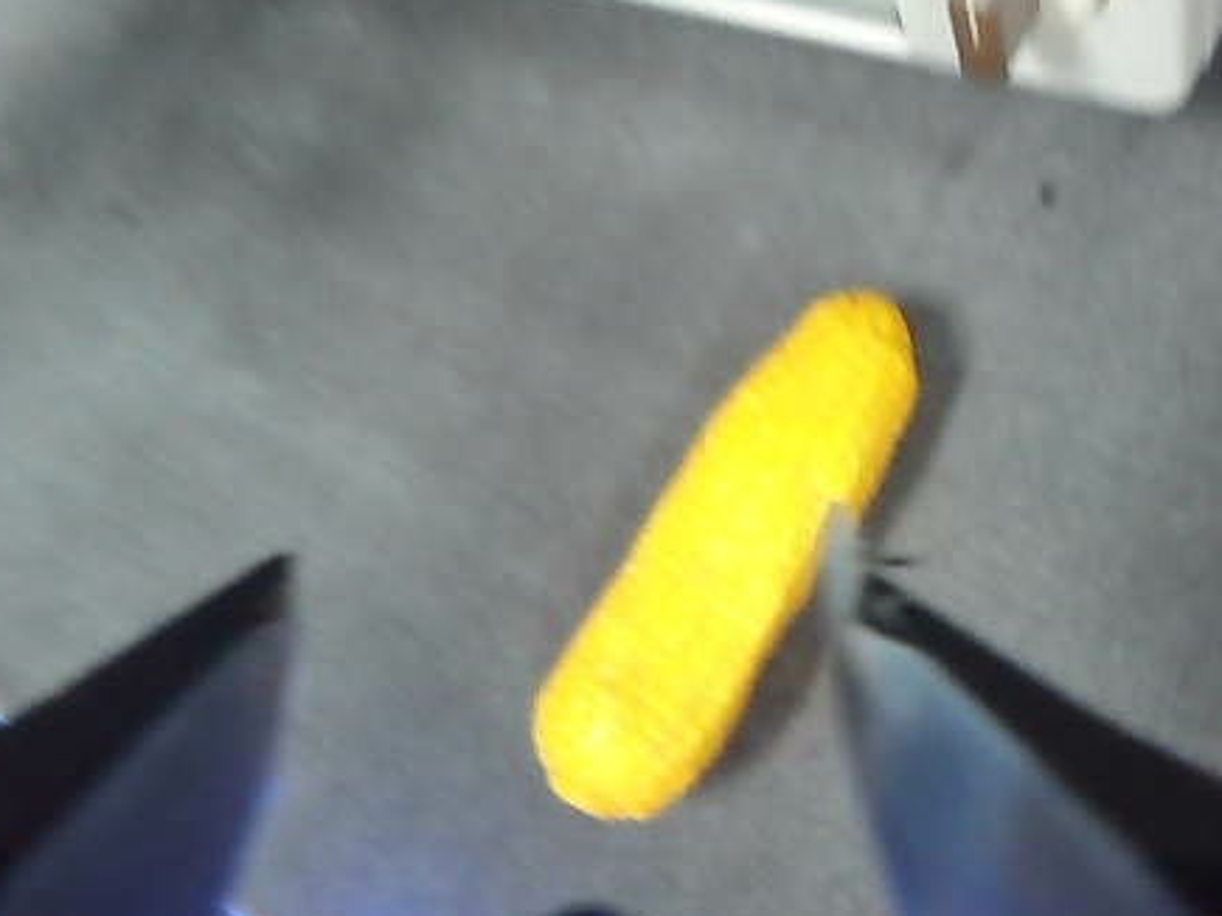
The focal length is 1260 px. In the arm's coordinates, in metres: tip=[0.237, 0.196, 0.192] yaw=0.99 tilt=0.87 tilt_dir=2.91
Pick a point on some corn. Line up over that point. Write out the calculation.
Corn: pixel (731, 549)
Where the gripper would land: (855, 771)
Gap right in the picture ≈ -0.018 m
Gap up in the picture ≈ 0.044 m
Picture right, in the arm's axes = (cos(yaw), sin(yaw)) = (cos(0.99), sin(0.99)) = (0.549, 0.836)
Picture up, in the arm's axes = (-sin(yaw), cos(yaw)) = (-0.836, 0.549)
Move = gap right × picture right + gap up × picture up = -0.018 × (0.549, 0.836) + 0.044 × (-0.836, 0.549) = (-0.047, 0.009) m
Goal = tip + move = (0.237, 0.196) + (-0.047, 0.009) = (0.190, 0.205) m
Distance to move = √((-0.047)² + 0.009²) = 0.048 m
Lined up to begin with (within 0.02 m)? 0.048 ≥ 0.02, so no
